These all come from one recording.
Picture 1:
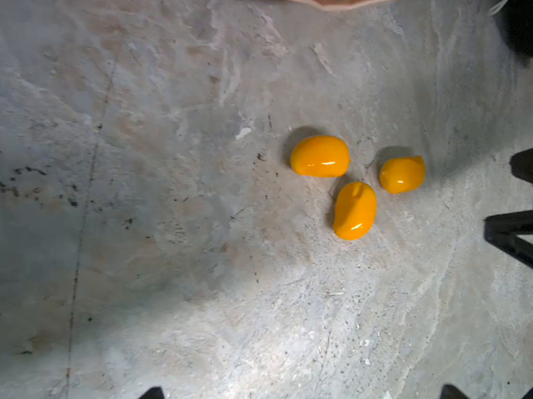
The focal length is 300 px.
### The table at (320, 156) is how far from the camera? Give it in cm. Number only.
18.5

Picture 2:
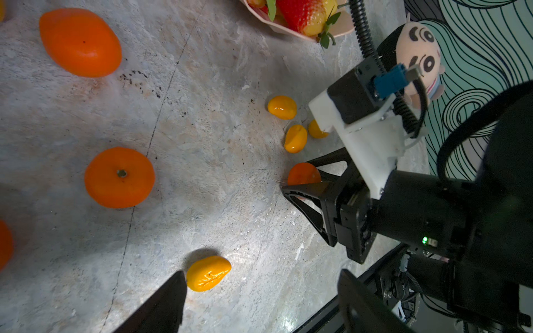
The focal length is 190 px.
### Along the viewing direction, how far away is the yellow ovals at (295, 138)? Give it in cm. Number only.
23.2

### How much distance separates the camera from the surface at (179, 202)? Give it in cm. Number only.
17.1

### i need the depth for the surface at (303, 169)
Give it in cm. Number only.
23.0

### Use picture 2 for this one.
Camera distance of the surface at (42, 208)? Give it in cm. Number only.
12.5

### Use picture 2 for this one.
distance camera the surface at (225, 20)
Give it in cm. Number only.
21.5

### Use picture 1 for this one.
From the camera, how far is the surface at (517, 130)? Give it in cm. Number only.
27.9

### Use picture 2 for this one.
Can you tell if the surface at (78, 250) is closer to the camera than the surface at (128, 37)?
Yes.

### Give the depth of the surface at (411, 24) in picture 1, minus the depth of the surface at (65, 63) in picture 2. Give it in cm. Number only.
12.4

